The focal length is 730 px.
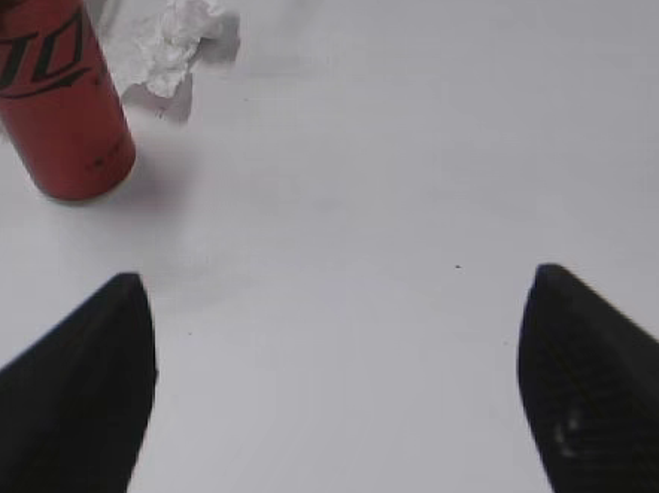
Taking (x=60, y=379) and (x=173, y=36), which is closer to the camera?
(x=60, y=379)

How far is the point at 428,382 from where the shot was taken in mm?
334

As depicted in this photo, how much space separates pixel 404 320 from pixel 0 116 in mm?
211

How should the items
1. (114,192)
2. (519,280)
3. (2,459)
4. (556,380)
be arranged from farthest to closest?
(114,192), (519,280), (556,380), (2,459)

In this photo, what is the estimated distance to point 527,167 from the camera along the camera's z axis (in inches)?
15.73

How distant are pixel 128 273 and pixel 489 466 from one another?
0.627ft

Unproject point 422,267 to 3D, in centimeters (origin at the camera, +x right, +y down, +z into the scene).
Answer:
(4.7, 1.0, 36.6)

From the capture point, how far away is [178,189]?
15.58 inches

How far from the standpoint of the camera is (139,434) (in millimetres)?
118

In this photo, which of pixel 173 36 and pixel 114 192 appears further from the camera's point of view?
pixel 173 36

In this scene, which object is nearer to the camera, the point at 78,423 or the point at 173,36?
the point at 78,423

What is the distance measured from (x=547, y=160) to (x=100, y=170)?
0.240m

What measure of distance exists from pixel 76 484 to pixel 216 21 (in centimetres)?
37.9

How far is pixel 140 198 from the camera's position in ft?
1.290

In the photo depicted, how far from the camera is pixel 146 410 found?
12.1 cm

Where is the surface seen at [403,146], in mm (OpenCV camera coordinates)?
(42, -56, 409)

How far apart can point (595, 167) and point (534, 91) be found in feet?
0.209

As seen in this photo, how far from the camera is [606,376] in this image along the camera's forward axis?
90mm

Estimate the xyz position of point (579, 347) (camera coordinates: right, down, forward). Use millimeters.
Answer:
(33, 13, 98)

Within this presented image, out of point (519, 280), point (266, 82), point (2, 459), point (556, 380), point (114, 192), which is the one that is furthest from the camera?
point (266, 82)

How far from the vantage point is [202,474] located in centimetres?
31.4

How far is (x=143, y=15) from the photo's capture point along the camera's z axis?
0.474 metres

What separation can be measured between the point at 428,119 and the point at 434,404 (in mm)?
170
